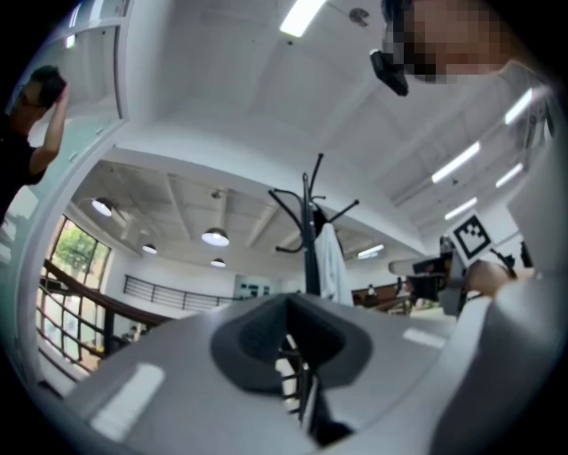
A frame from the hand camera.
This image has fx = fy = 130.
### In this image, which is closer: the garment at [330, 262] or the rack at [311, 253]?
garment

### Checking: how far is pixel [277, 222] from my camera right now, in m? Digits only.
4.64

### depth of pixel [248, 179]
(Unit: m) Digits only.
1.16

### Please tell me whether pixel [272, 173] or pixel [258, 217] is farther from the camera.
pixel [258, 217]

